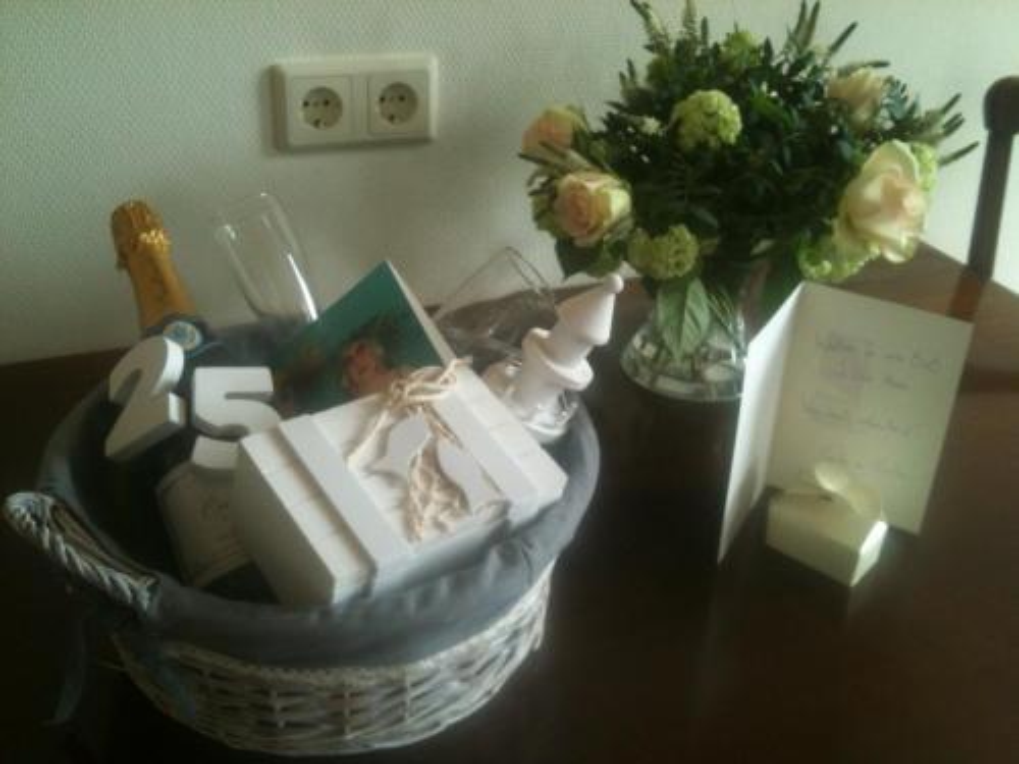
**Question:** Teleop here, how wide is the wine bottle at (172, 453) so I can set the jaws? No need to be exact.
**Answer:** The wine bottle at (172, 453): about 10 centimetres.

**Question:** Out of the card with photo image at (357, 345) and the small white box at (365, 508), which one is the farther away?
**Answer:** The card with photo image is farther.

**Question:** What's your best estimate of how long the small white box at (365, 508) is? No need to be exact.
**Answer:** Around 20 centimetres, longest side.

